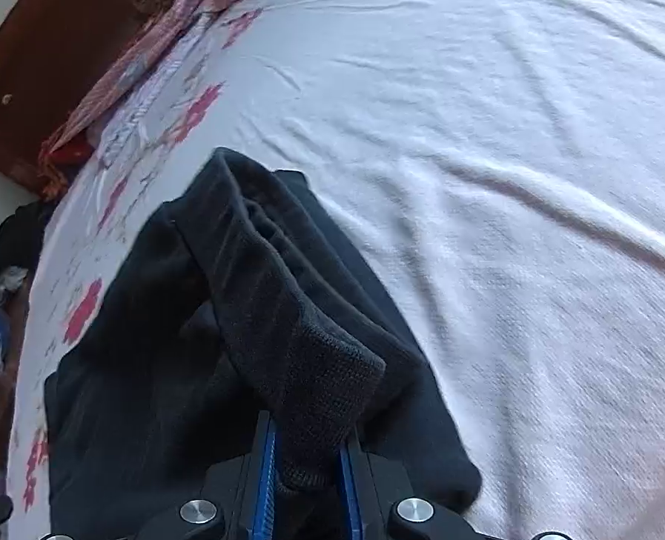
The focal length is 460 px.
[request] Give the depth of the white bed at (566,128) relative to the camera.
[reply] 18.0 centimeters
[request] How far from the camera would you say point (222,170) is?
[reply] 19.2 centimeters
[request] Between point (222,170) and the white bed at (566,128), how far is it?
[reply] 15.4 centimeters
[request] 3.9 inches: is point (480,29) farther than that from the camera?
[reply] yes
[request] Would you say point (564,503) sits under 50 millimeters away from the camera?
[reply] no
